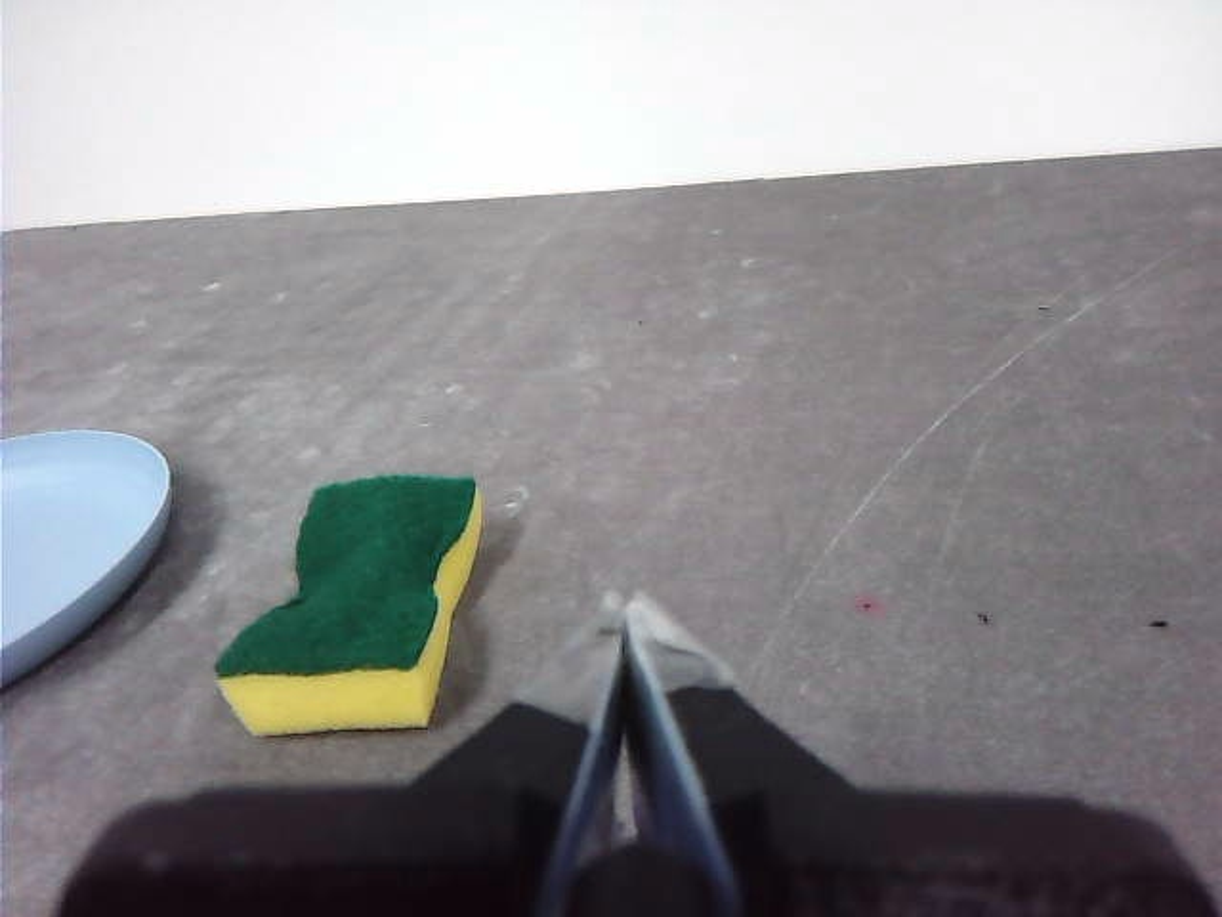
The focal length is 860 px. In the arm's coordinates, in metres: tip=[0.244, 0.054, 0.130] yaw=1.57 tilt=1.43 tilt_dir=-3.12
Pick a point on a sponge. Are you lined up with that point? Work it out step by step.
Sponge: at (363, 595)
Going straight down, the gripper lands: below the picture
Error right in the picture ≈ -0.098 m
Error up in the picture ≈ 0.130 m
Picture right, in the arm's axes = (cos(yaw), sin(yaw)) = (cos(1.57), sin(1.57)) = (0.001, 1.000)
Picture up, in the arm's axes = (-sin(yaw), cos(yaw)) = (-1.000, 0.001)
Move = error right × picture right + error up × picture up = -0.098 × (0.001, 1.000) + 0.130 × (-1.000, 0.001) = (-0.130, -0.098) m
New position = tip + move = (0.244, 0.054) + (-0.130, -0.098) = (0.114, -0.044) m
Distance to move = √((-0.130)² + (-0.098)²) = 0.163 m
Lined up (within 0.02 m)? 0.163 ≥ 0.02, so no
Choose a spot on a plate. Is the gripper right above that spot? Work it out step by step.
Plate: at (77, 535)
Going straight down, the gripper lands: below the picture
Error right in the picture ≈ -0.265 m
Error up in the picture ≈ 0.225 m
Picture right, in the arm's axes = (cos(yaw), sin(yaw)) = (cos(1.57), sin(1.57)) = (0.001, 1.000)
Picture up, in the arm's axes = (-sin(yaw), cos(yaw)) = (-1.000, 0.001)
Move = error right × picture right + error up × picture up = -0.265 × (0.001, 1.000) + 0.225 × (-1.000, 0.001) = (-0.225, -0.265) m
New position = tip + move = (0.244, 0.054) + (-0.225, -0.265) = (0.019, -0.211) m
Distance to move = √((-0.225)² + (-0.265)²) = 0.348 m
Lined up (within 0.02 m)? 0.348 ≥ 0.02, so no
